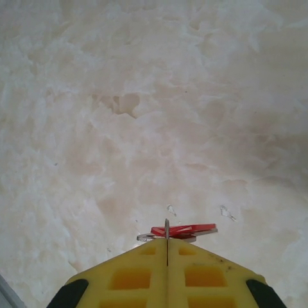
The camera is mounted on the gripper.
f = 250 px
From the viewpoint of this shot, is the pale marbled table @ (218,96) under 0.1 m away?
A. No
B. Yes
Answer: A. No
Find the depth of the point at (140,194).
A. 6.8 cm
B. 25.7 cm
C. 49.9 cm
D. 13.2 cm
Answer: B. 25.7 cm
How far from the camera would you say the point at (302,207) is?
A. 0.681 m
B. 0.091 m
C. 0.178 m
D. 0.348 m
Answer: C. 0.178 m
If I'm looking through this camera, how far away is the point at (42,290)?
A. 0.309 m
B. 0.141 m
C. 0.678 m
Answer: A. 0.309 m
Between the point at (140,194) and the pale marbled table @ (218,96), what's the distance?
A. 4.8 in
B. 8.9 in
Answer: A. 4.8 in
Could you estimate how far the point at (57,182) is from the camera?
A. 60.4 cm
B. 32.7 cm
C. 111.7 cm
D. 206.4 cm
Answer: B. 32.7 cm
